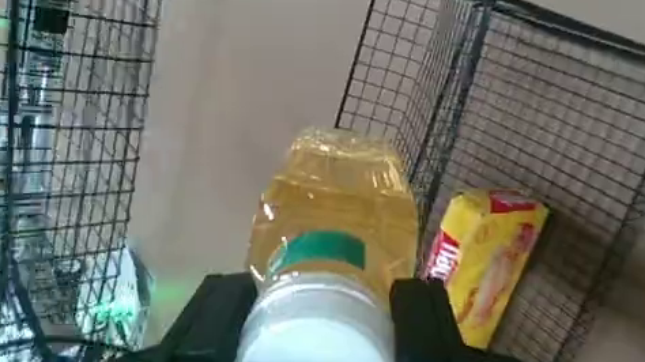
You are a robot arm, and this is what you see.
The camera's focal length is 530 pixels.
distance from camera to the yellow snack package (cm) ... 39.9
